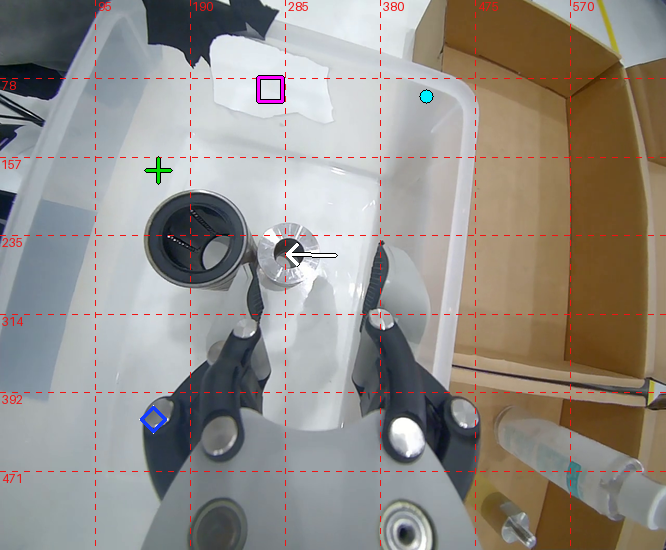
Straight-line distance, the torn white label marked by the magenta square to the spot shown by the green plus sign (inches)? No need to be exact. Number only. 4
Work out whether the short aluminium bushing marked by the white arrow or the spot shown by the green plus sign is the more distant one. spot shown by the green plus sign
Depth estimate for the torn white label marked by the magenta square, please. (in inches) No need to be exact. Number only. 6
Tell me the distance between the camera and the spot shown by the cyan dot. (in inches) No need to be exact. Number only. 5
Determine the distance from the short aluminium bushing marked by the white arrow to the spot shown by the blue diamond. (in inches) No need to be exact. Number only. 5
